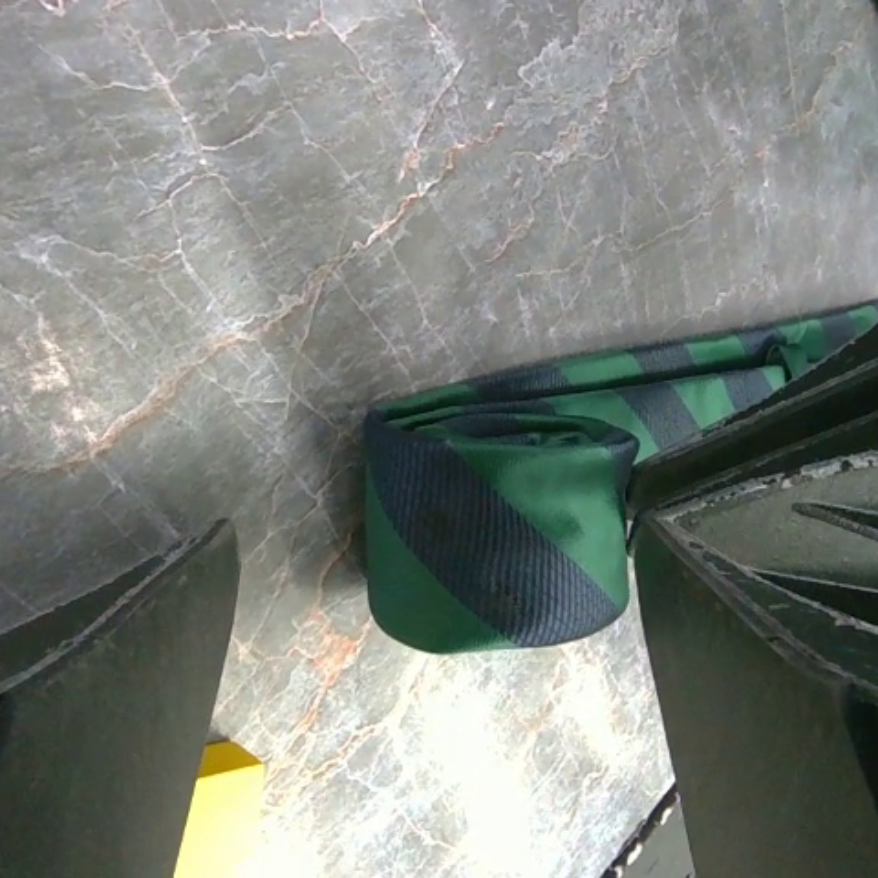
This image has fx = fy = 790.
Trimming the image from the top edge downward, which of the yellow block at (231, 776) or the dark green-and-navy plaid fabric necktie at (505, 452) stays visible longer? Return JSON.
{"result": "the yellow block"}

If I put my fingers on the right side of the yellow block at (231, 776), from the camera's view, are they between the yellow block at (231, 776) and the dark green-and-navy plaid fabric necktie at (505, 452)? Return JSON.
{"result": "yes"}

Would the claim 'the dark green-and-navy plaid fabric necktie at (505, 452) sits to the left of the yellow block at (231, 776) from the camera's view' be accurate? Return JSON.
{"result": "no"}

